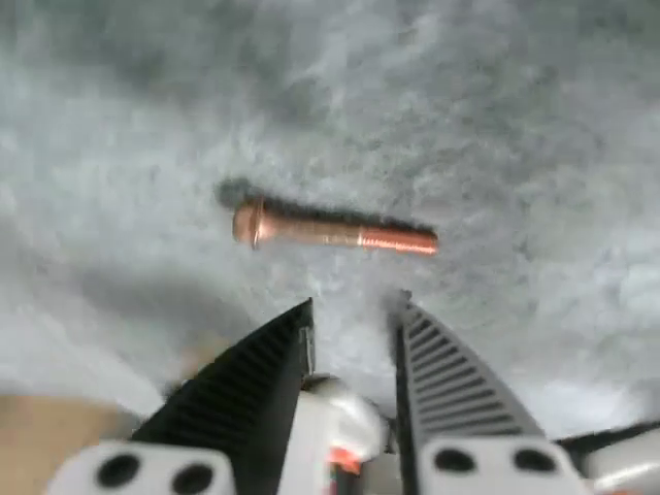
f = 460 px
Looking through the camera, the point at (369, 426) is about 25 cm away.
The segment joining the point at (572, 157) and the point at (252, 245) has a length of 11 cm.
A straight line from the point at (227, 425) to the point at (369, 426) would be 18 cm long.
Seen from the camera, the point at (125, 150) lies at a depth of 16 cm.
